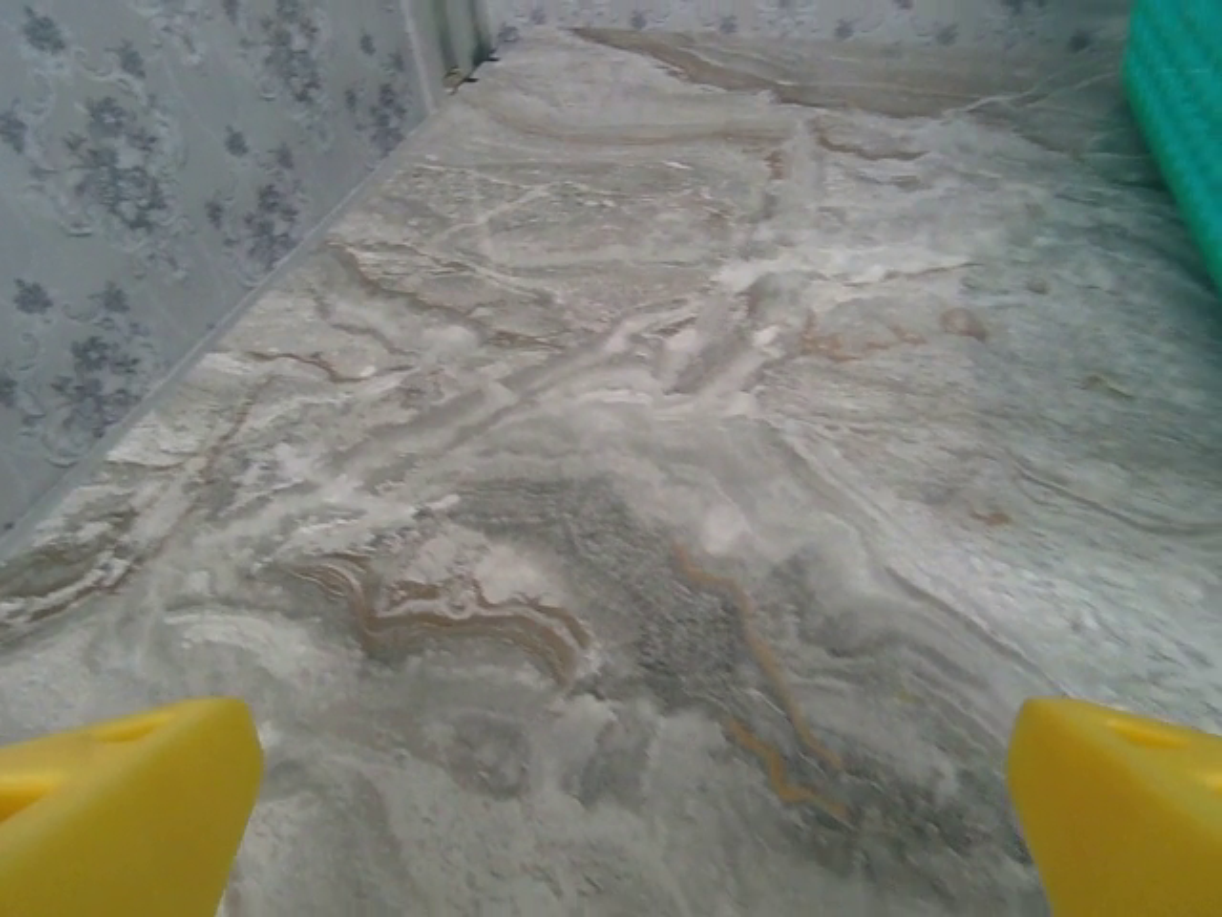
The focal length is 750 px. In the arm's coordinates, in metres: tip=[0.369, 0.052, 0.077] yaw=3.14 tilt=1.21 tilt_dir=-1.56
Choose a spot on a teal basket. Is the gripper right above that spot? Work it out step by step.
Teal basket: at (1173, 58)
Going straight down, the gripper lands at: (647, 876)
Error right in the image ≈ 0.190 m
Error up in the image ≈ 0.241 m
Image right, in the arm's axes = (cos(yaw), sin(yaw)) = (cos(3.14), sin(3.14)) = (-1.000, 0.002)
Image up, in the arm's axes = (-sin(yaw), cos(yaw)) = (-0.002, -1.000)
Move = error right · image right + error up · image up = 0.190 · (-1.000, 0.002) + 0.241 · (-0.002, -1.000) = (-0.190, -0.241) m
Goal = tip + move = (0.369, 0.052) + (-0.190, -0.241) = (0.179, -0.189) m
Distance to move = √((-0.190)² + (-0.241)²) = 0.307 m
Lined up (within 0.02 m)? 0.307 ≥ 0.02, so no
